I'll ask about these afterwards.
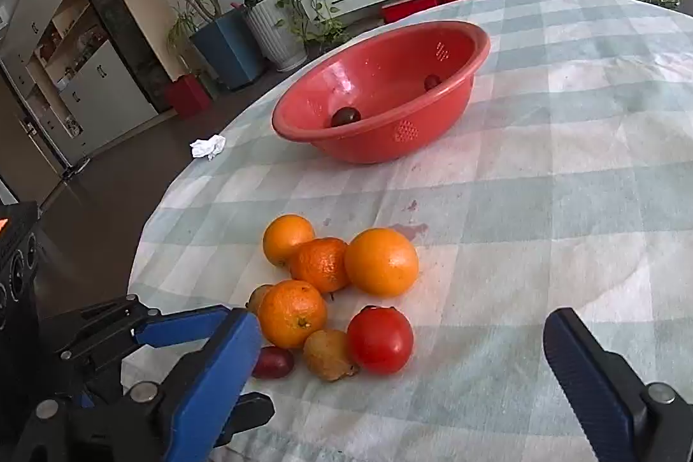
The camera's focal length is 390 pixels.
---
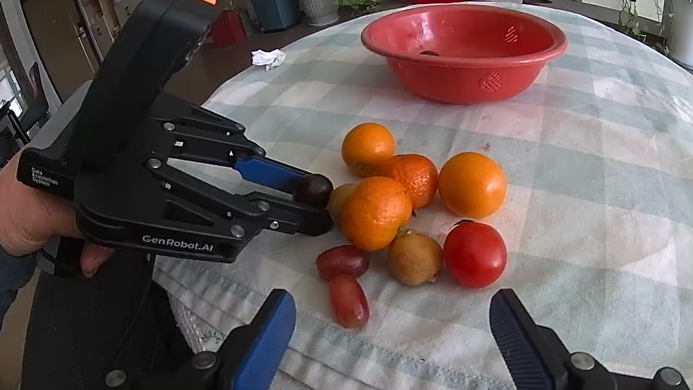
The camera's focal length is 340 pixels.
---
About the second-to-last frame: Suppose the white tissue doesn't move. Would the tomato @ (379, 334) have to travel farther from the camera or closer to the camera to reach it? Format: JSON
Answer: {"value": "farther"}
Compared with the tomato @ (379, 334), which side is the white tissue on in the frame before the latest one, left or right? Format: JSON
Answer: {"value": "left"}
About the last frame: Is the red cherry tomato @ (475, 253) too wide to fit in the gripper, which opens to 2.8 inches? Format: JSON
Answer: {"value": false}
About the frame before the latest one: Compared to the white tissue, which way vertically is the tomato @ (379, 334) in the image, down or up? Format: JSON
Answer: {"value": "down"}
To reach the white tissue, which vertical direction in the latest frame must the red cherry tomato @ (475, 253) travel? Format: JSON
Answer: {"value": "up"}
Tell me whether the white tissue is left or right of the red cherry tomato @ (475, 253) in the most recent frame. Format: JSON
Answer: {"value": "left"}
